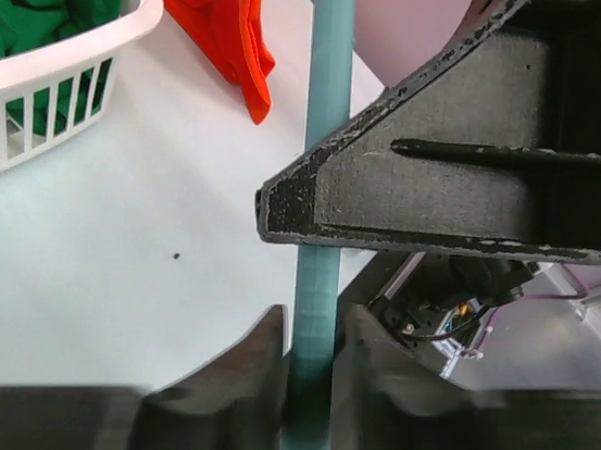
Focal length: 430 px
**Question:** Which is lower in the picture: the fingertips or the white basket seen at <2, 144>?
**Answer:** the fingertips

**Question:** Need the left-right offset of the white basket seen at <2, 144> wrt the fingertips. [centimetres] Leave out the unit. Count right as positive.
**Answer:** -23.6

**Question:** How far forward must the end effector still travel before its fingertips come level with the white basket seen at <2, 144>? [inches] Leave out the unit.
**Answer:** 7.4

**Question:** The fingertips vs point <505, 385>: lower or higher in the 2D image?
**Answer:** higher

